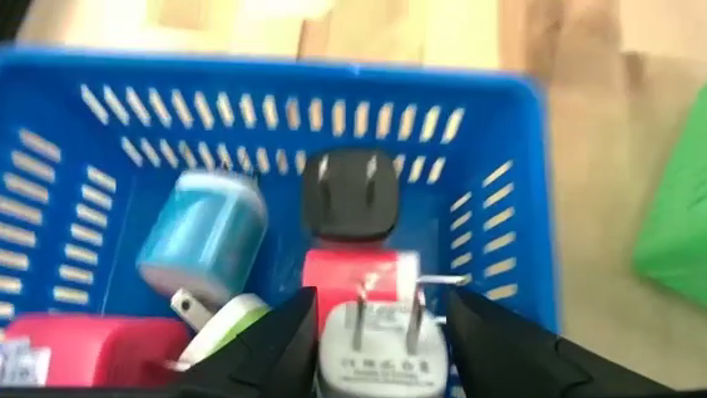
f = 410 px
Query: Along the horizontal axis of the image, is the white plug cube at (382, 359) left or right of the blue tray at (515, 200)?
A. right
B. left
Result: B
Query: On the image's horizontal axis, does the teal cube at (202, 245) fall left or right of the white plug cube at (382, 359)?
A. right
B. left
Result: B
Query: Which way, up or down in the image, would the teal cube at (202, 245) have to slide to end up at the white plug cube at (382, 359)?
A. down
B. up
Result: A
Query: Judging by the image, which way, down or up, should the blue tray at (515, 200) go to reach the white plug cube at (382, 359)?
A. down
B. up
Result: A
